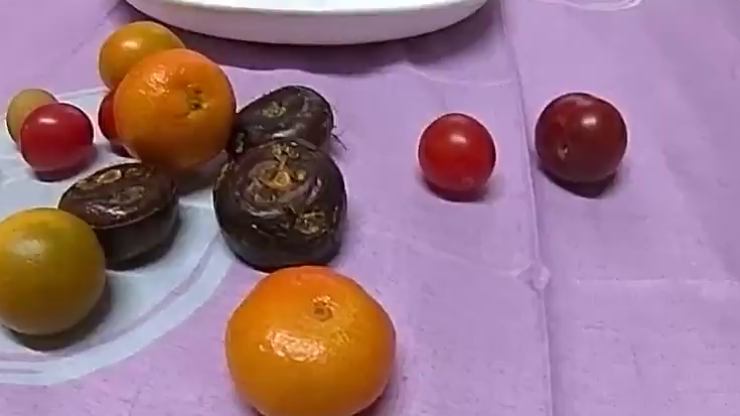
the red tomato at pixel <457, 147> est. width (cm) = 2.9
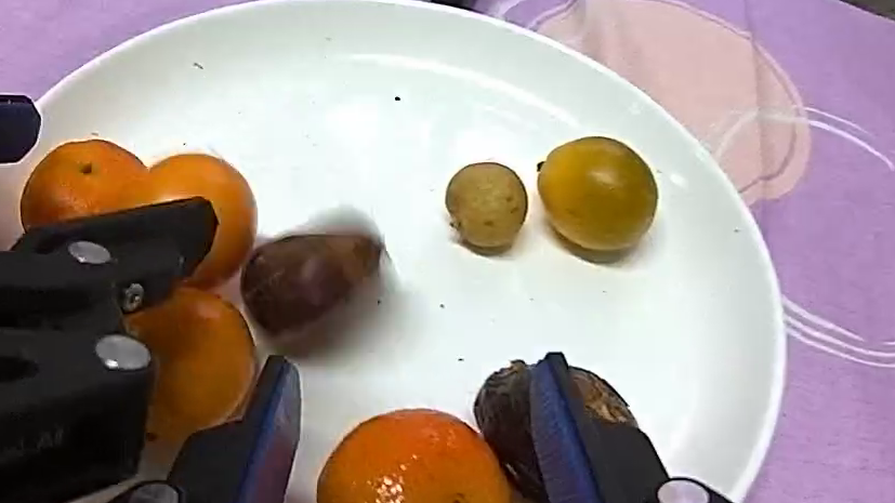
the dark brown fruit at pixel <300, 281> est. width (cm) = 2.3
